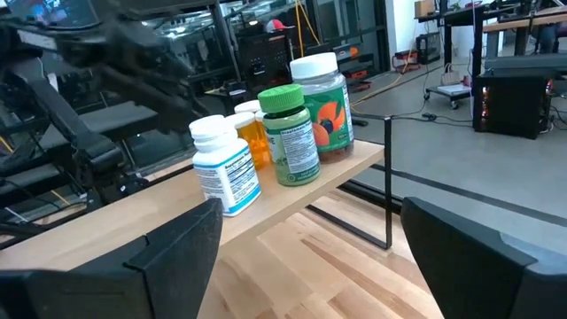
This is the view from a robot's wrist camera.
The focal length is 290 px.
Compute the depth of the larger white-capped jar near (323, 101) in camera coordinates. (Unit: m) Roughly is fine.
around 0.31 m
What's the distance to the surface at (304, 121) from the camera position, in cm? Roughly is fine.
around 28 cm
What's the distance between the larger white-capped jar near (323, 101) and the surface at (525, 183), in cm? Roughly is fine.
around 203 cm
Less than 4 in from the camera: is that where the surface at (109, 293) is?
yes
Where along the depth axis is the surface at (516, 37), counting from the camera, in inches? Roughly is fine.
around 103 in
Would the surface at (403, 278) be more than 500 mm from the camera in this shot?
no
